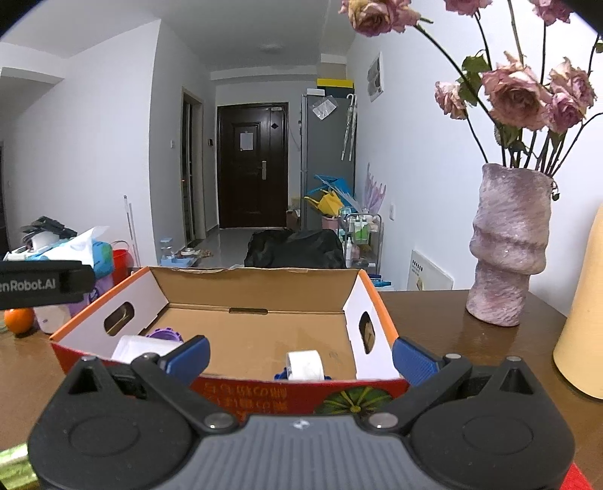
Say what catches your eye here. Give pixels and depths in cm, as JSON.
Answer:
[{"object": "brown wooden table", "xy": [433, 316], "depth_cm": 39.9}]

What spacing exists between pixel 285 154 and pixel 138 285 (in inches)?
170.63

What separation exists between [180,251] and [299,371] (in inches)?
117.62

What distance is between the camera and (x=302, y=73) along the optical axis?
3551 millimetres

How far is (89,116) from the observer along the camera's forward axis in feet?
6.223

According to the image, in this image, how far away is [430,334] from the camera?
13.72 inches

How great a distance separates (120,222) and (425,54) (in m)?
2.800

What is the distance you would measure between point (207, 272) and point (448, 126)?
105.3 centimetres

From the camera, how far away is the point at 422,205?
4.032 ft

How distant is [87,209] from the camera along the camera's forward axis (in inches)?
87.49

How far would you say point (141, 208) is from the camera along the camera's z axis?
2.300 m

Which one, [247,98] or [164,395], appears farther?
[247,98]

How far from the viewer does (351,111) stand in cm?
247.5

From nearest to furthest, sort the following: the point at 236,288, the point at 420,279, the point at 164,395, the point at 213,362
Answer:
the point at 164,395, the point at 213,362, the point at 236,288, the point at 420,279

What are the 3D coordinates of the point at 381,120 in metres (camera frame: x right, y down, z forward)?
(0.566, -1.081, 1.733)

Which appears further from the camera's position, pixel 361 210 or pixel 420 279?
pixel 361 210

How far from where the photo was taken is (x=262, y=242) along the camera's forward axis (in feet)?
4.571

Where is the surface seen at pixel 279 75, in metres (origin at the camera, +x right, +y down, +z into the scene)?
(-0.367, -3.101, 3.625)
